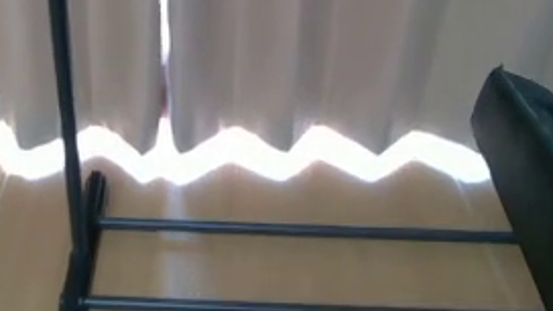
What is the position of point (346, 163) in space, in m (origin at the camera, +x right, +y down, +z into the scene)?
(0.119, 0.011, 1.219)

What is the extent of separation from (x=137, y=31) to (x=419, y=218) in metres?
0.561

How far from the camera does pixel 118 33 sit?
1.048 m

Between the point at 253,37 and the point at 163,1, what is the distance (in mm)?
157

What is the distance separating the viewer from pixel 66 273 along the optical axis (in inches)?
36.47

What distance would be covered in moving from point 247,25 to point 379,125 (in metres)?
0.297

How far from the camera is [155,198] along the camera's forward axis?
1.113m

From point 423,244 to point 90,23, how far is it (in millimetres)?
648

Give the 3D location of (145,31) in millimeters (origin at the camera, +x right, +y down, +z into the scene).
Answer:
(-213, -201, 1029)

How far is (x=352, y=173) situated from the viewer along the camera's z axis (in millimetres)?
1212

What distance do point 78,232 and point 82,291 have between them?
83 millimetres

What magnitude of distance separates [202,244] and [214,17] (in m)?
0.363

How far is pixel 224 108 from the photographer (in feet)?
3.804

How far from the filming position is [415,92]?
1.163 meters

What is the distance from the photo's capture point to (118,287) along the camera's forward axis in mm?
954

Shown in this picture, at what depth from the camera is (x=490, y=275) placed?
3.483 feet

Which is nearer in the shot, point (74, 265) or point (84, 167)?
point (74, 265)

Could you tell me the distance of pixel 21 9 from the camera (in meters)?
0.984

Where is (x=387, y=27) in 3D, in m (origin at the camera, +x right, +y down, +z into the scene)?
(0.168, -0.204, 1.059)
